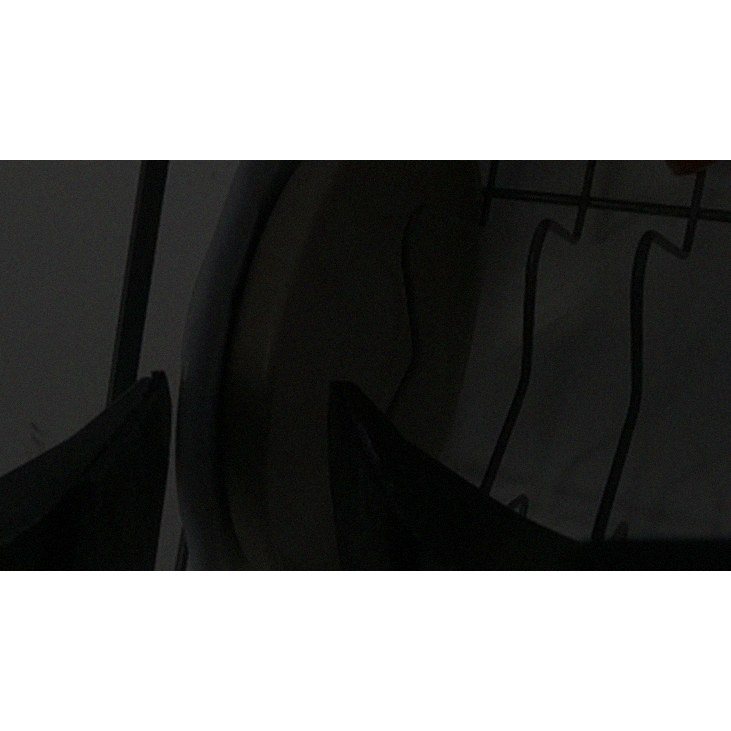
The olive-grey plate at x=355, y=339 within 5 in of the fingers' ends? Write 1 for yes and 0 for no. 1
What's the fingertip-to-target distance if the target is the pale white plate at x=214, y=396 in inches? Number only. 0.3
